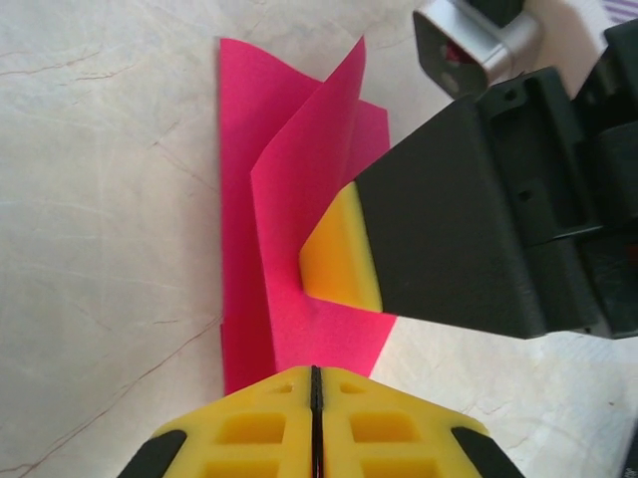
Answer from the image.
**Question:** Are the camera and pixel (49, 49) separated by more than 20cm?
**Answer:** No.

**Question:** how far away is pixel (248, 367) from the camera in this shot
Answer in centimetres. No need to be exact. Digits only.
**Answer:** 13

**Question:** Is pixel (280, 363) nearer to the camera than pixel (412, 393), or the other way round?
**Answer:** pixel (280, 363)

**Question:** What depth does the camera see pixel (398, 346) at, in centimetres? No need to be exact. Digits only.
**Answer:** 18

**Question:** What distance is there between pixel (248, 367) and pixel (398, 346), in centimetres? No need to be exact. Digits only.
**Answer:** 8

